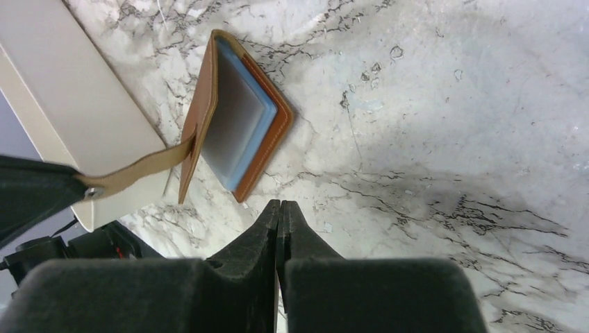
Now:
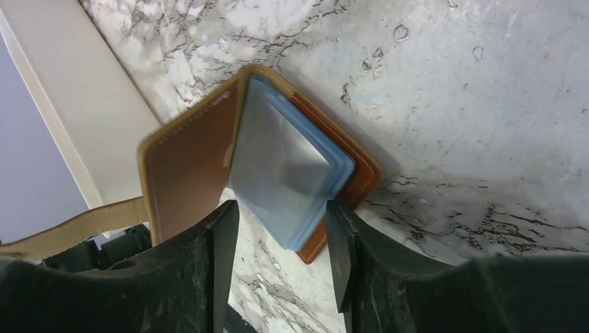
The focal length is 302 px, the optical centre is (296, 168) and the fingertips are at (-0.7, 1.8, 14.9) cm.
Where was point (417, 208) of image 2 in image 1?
[403, 198]
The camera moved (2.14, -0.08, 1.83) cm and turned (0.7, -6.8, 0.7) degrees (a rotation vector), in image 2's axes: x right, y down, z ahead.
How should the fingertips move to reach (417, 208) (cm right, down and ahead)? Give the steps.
In image 1: (403, 198)
Lens distortion: small
With the camera's turn undone = (403, 198) rotated by (-0.7, 6.8, -0.7) degrees = (446, 202)
Parallax in x = 446 - 417 = 29 px
Pixels from centre = 446 - 296 = 150 px
Depth = (focal length · move right - pixels from centre · move ahead) / parallax = (302 · 2.14 - 150 · 1.83) / 29 = (646.28 - 274.5) / 29 = 371.78 / 29 = 12.8 cm
Right of the camera = (x - centre x) · depth / focal length = (417 - 296) · 12.8 / 302 = 5.1 cm
Down from the camera = (y - centre y) · depth / focal length = (208 - 168) · 12.8 / 302 = 1.7 cm
Offset = (right, down, depth) - fingertips = (5.1, 1.7, 12.8) - (-0.7, 1.8, 14.9) = (5.8, -0.1, -2.1) cm
Would closing now pinch that exact spot? no
